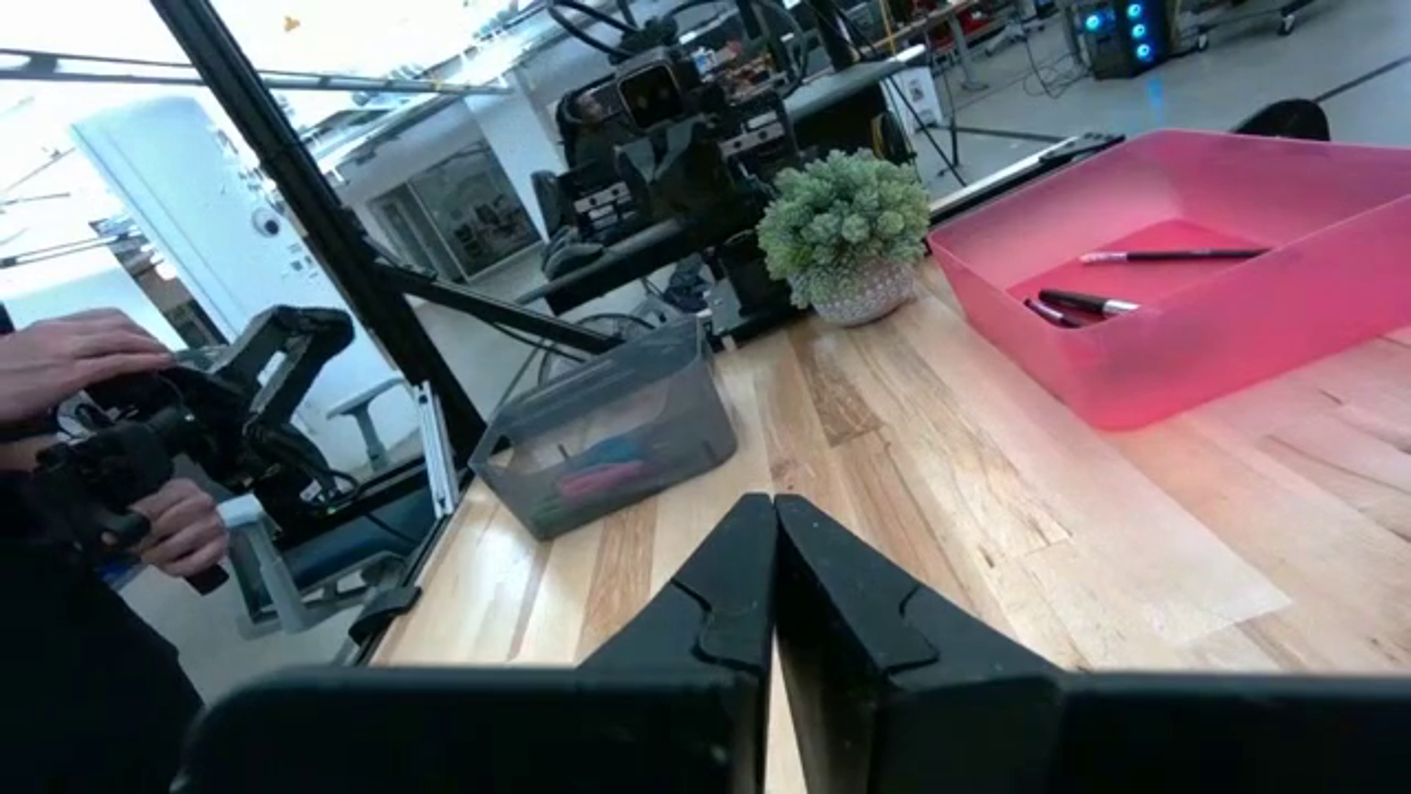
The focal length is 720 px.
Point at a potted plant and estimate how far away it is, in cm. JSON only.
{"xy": [845, 221], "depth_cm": 56.5}
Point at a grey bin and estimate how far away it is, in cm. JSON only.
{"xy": [649, 428], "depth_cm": 52.4}
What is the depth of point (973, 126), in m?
5.232
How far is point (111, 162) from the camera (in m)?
3.480
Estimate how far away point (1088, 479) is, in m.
0.349
